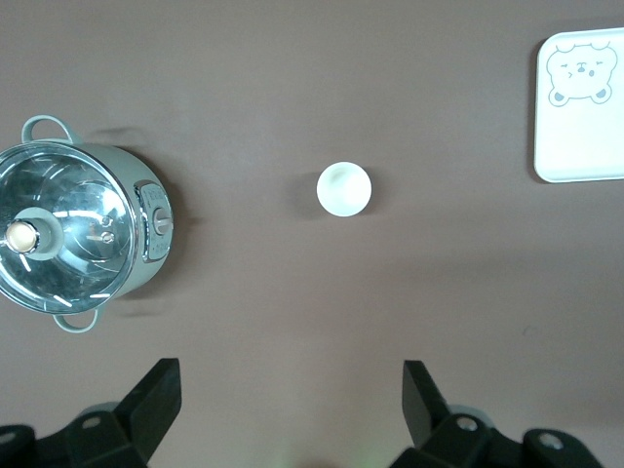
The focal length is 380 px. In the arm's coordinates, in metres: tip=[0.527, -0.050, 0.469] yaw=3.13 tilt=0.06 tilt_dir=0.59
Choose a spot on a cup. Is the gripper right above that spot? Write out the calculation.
Cup: pixel (343, 187)
Where the gripper would land: (324, 240)
Offset right in the picture ≈ 0.032 m
Offset up in the picture ≈ 0.086 m
Picture right, in the arm's axes = (cos(yaw), sin(yaw)) = (cos(3.13), sin(3.13)) = (-1.000, 0.012)
Picture up, in the arm's axes = (-sin(yaw), cos(yaw)) = (-0.012, -1.000)
Move = offset right × picture right + offset up × picture up = 0.032 × (-1.000, 0.012) + 0.086 × (-0.012, -1.000) = (-0.033, -0.086) m
Goal = tip + move = (0.527, -0.050) + (-0.033, -0.086) = (0.494, -0.136) m
Distance to move = √((-0.033)² + (-0.086)²) = 0.092 m
Lined up (within 0.02 m)? 0.092 ≥ 0.02, so no
